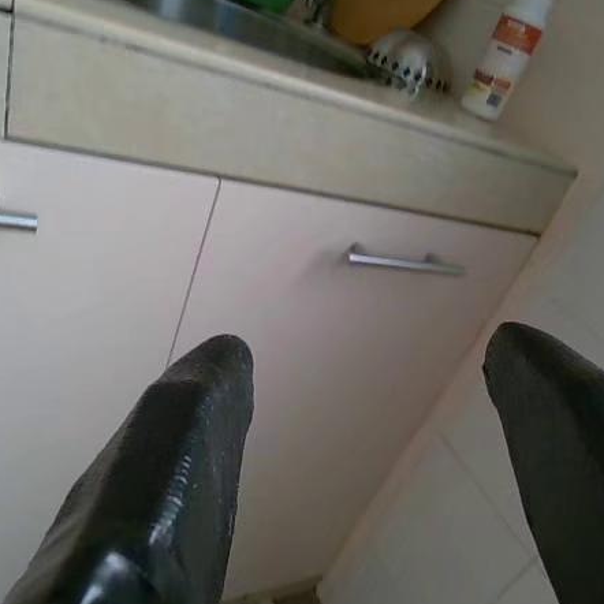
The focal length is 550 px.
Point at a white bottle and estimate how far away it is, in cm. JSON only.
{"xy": [518, 32], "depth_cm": 59.3}
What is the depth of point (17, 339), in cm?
42.0
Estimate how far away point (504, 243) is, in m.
0.605
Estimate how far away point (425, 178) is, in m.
0.501
